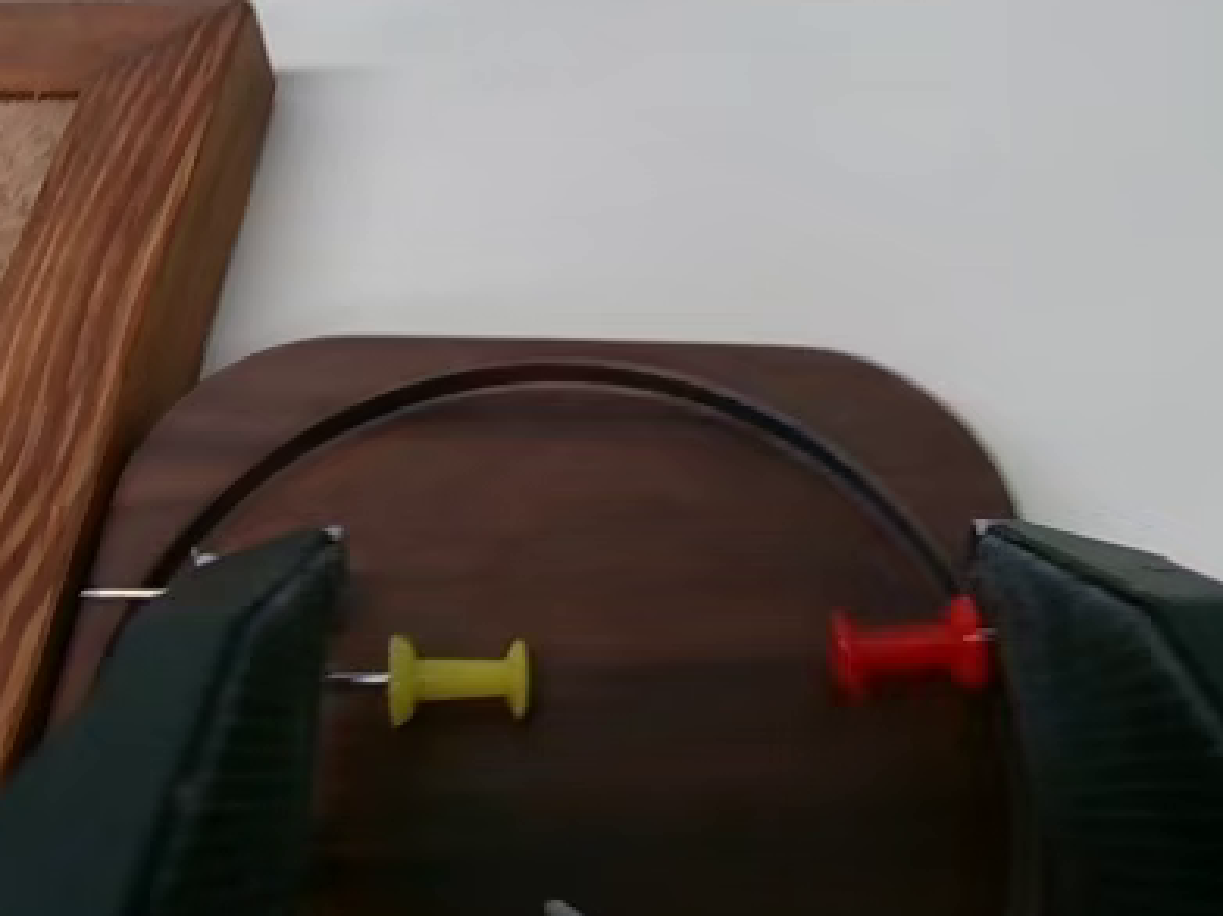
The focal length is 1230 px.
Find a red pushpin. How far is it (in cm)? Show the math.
Pixel: (896, 651)
Edges: (829, 651), (988, 642)
Size in the image = √((988 − 829)² + (651 − 642)²) = 159 px
Physical size ≈ 1.4 cm
Distance = focal length × physical size ÷ size in the image = 1230 × 1.4 ÷ 159 = 10.8 cm
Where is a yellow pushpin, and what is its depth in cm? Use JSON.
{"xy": [408, 676], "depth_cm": 11.1}
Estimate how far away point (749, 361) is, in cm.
13.3
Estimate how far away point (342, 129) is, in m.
0.175
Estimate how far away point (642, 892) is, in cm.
10.3
